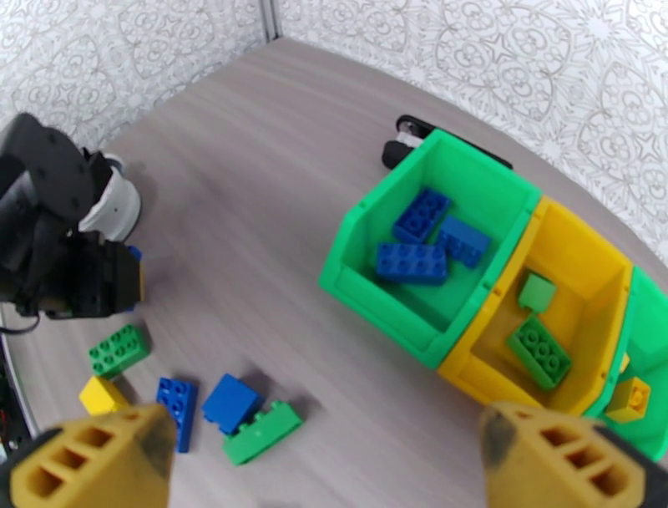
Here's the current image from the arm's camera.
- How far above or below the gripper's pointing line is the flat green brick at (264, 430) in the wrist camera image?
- down by 13.6 centimeters
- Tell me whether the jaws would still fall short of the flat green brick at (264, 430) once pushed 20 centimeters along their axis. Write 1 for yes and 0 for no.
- 0
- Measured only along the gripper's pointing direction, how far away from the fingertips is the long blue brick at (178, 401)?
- 11.3 centimeters
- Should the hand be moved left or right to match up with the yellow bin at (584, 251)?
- right
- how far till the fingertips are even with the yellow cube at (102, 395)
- 10.0 centimeters
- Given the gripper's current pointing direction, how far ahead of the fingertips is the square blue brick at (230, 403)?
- 10.6 centimeters
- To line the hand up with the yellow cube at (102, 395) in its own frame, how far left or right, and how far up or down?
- left by 20.8 centimeters, then down by 13.8 centimeters
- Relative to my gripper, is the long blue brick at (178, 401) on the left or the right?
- left
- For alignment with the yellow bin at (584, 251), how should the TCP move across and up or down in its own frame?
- right by 24.0 centimeters, then down by 3.1 centimeters
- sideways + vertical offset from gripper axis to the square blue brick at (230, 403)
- left by 7.8 centimeters, then down by 12.7 centimeters
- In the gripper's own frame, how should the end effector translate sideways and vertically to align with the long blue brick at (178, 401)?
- left by 13.1 centimeters, then down by 14.1 centimeters
